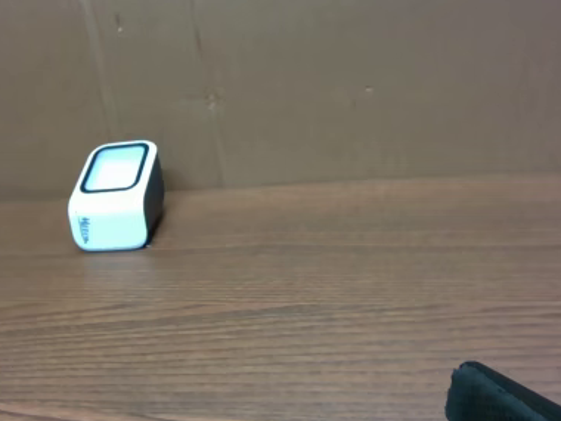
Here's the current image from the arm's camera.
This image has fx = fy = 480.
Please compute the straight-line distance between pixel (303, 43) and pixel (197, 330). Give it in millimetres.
349
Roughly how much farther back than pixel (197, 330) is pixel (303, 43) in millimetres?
168
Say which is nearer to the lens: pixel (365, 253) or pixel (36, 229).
pixel (365, 253)
